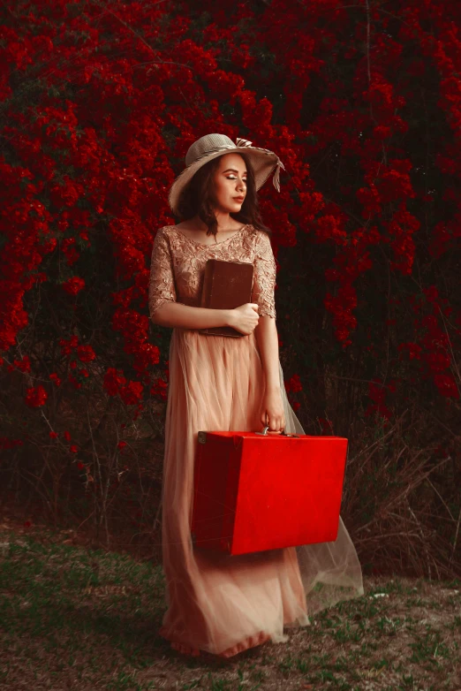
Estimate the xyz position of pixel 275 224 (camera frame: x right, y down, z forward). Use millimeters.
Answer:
(263, -715, 4582)

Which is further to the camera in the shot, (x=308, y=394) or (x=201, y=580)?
(x=308, y=394)

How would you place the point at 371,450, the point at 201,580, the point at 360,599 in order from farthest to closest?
1. the point at 371,450
2. the point at 360,599
3. the point at 201,580

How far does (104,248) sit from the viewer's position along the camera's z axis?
191 inches

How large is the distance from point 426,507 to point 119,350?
215 centimetres

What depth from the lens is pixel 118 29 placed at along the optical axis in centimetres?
499

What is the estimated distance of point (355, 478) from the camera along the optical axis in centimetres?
436

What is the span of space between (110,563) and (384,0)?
12.5 ft

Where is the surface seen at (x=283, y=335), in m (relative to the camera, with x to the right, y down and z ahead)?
(0.36, -0.07, 5.22)

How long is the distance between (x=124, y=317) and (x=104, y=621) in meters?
1.68

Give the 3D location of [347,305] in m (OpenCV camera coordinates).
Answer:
(0.71, -0.24, 4.71)

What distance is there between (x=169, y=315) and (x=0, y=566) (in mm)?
2002

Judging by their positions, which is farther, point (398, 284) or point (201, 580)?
point (398, 284)

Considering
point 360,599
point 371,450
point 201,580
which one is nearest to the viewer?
point 201,580

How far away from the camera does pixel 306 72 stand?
483cm

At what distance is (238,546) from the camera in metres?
2.75

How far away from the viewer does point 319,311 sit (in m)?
5.27

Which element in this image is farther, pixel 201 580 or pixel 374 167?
pixel 374 167

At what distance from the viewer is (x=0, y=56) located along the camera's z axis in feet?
14.5

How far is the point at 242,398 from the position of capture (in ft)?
10.3

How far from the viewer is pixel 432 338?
473 centimetres

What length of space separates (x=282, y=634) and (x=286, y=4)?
3.91m

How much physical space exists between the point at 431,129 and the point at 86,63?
2168 mm
